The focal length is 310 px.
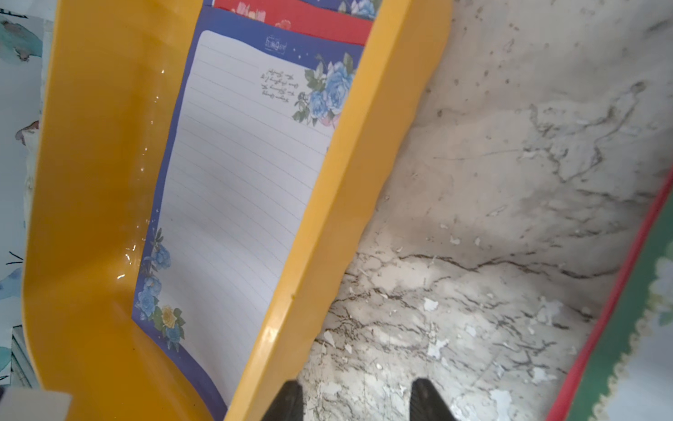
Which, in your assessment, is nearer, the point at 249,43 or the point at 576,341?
the point at 576,341

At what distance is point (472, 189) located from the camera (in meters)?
0.136

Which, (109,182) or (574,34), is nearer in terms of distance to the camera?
(574,34)

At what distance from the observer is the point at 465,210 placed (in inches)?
5.40

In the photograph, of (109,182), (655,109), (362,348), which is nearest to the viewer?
(655,109)

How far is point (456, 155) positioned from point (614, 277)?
0.242 ft

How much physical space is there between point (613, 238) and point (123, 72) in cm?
31.2

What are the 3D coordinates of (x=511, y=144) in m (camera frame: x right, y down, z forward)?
(0.074, -0.026, 0.128)

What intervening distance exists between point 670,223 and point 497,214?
5.3 cm

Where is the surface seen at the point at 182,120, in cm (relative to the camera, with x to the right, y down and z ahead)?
(-11.1, -6.0, 22.9)

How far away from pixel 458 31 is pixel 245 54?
4.76 inches

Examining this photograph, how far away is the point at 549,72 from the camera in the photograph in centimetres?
12.1

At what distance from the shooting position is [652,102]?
104 millimetres

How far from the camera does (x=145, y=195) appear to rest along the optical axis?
0.270 metres

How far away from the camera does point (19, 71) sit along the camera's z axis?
0.488 meters

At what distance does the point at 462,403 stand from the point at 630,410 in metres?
0.060

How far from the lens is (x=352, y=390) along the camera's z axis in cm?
16.8

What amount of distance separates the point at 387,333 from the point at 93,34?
0.268 m

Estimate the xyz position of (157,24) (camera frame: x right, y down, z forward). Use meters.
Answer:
(-0.132, -0.128, 0.238)

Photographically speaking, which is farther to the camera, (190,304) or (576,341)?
(190,304)

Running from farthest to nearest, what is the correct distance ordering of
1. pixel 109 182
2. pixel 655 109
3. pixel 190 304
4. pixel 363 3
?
1. pixel 109 182
2. pixel 190 304
3. pixel 363 3
4. pixel 655 109

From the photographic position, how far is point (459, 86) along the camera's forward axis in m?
0.140

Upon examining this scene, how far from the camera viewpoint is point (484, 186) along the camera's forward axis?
0.436 feet
